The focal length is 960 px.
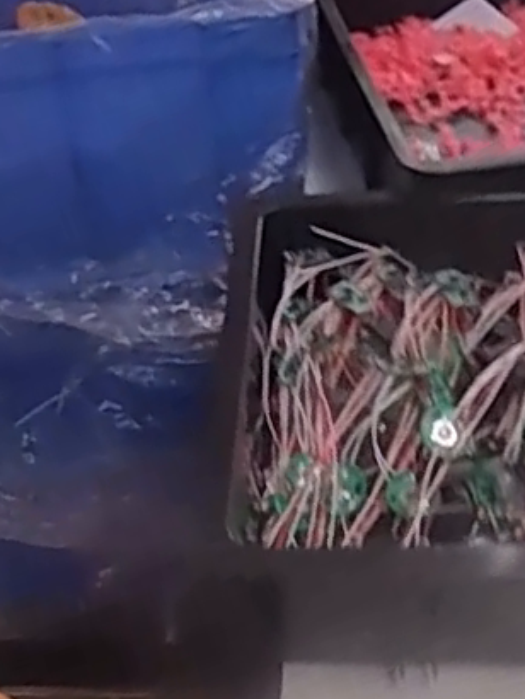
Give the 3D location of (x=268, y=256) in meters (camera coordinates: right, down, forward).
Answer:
(0.003, -0.058, 0.621)

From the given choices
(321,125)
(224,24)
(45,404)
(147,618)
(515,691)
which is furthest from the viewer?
(147,618)

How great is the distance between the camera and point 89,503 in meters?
1.001

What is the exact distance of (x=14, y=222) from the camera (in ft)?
2.801

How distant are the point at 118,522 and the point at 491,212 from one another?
56.3 centimetres

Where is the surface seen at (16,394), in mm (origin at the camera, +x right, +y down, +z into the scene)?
(-245, 46, 935)

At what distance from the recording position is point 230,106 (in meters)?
0.800

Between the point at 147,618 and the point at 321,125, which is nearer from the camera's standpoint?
the point at 321,125

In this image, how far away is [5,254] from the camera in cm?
86.9

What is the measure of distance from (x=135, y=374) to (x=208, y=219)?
6.35 inches

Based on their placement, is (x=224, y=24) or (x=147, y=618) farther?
(x=147, y=618)

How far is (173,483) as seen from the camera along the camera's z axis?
3.223 ft

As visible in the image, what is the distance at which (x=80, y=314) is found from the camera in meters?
0.873

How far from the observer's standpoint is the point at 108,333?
87.5 centimetres

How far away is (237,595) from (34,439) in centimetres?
28.5

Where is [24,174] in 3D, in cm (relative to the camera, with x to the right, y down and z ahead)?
(-20.6, -14.9, 82.9)

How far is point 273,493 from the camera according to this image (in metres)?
0.533

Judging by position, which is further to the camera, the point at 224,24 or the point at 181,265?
the point at 181,265

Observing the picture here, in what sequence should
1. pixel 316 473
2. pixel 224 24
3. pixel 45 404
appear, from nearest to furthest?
pixel 316 473 → pixel 224 24 → pixel 45 404

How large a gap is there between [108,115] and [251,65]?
12.3 centimetres

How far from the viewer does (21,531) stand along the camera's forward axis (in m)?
1.026

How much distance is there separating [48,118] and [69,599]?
551 millimetres

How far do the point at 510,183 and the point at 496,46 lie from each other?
400 mm
